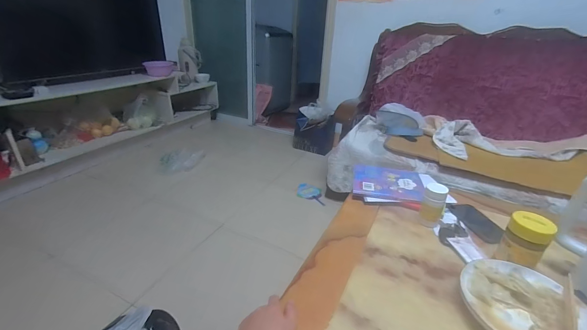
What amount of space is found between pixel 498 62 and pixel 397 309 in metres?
1.557

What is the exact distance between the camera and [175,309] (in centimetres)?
116.1

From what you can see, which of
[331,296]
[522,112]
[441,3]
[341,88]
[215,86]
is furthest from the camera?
[215,86]

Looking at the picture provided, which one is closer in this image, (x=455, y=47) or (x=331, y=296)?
(x=331, y=296)

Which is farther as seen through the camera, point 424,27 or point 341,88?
point 341,88

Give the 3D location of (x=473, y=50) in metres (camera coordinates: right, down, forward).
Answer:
(0.992, -0.630, 1.550)

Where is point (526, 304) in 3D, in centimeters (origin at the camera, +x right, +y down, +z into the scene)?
(41.1, 24.7, 49.6)

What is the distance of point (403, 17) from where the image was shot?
1804mm

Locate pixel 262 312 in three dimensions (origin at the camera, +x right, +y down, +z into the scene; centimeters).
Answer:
(-5.1, 23.7, 45.4)

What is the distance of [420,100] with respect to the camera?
5.549ft

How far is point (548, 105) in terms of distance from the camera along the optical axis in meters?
1.444

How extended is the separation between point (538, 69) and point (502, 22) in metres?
0.385

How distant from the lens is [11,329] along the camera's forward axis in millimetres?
1149

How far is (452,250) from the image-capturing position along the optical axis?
2.107ft

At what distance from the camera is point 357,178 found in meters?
0.867

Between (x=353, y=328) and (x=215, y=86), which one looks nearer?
(x=353, y=328)

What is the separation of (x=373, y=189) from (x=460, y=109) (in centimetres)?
112.7

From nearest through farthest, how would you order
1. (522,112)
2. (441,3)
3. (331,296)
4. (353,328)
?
(353,328) < (331,296) < (522,112) < (441,3)

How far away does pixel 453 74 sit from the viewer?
1.626 meters

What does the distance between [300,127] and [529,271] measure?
176.3 centimetres

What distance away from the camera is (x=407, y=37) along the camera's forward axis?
167.3cm

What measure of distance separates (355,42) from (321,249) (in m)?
1.749

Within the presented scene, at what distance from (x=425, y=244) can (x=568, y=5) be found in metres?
1.709
